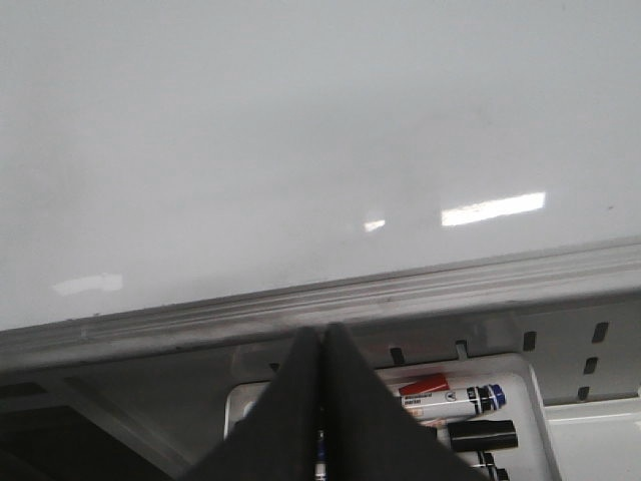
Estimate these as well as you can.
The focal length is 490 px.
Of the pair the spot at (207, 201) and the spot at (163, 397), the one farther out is the spot at (163, 397).
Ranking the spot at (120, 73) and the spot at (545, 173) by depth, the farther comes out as the spot at (120, 73).
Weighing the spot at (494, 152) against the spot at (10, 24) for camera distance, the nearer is the spot at (494, 152).
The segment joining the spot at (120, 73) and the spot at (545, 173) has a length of 169 mm.
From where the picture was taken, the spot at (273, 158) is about 193 mm away.
